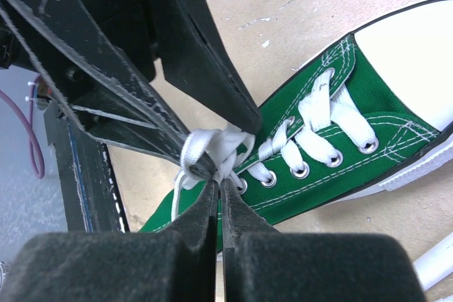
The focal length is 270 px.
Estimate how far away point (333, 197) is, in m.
0.151
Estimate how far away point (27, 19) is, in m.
0.094
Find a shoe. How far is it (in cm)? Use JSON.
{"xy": [373, 116], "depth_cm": 12.6}
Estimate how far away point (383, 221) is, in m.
0.162
